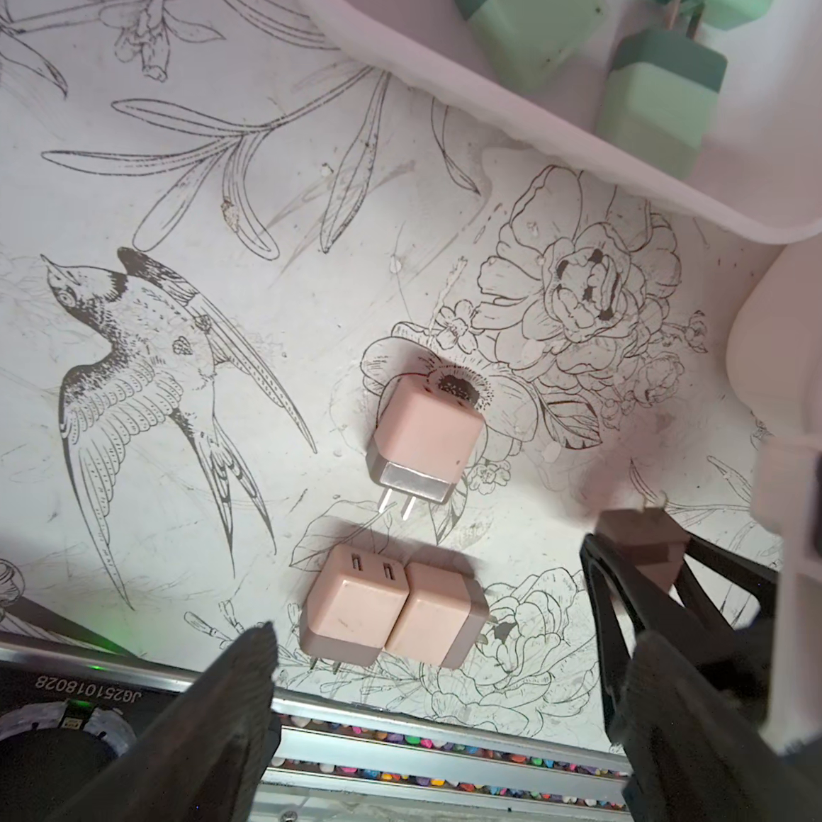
Horizontal and vertical move so the jaws point at the teal box near [664, 82]? I need it in millimetres. right: 83 mm and up: 104 mm
Is the teal plug near [531, 14] right of the gripper or left of it? right
From the camera, how far is the teal plug near [531, 14]? I need it in millimetres. 169 mm
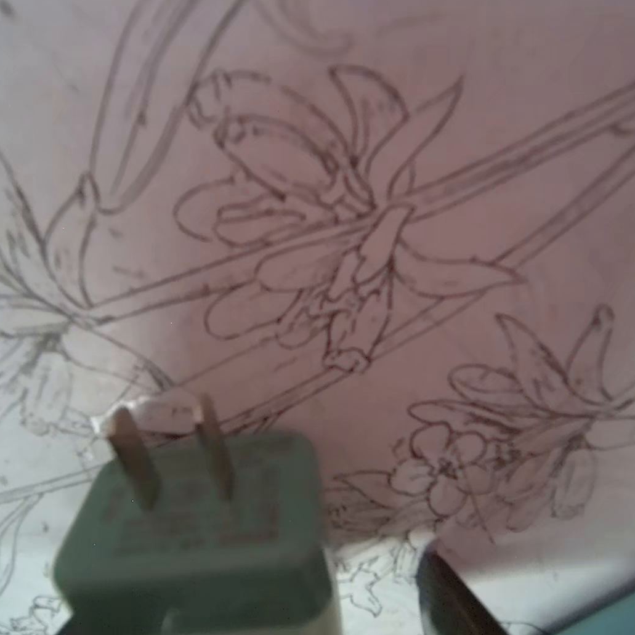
Horizontal and vertical move so the jaws point at the two-tone mint plug near [192, 565]? I need it in millimetres. left: 13 mm and up: 37 mm
From the camera, how far is the two-tone mint plug near [192, 565]? I need it in millimetres. 58 mm
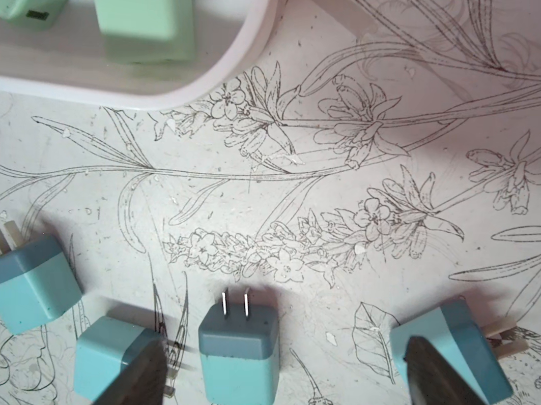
From the camera, how far is the teal-blue plug near [448, 326]? I need it in millimetres. 169 mm
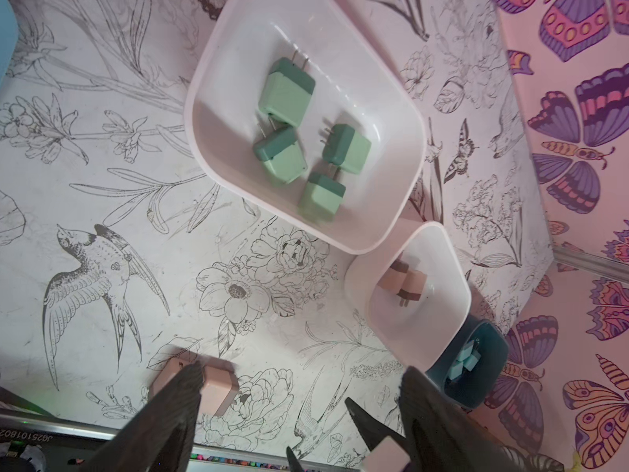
From the camera, how far is the teal box near [276, 151]? I need it in millimetres. 262 mm
